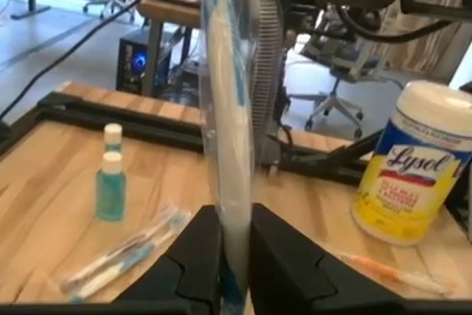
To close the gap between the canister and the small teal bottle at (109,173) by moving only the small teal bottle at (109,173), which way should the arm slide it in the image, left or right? right
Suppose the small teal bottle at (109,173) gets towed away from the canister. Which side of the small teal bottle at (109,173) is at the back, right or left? right
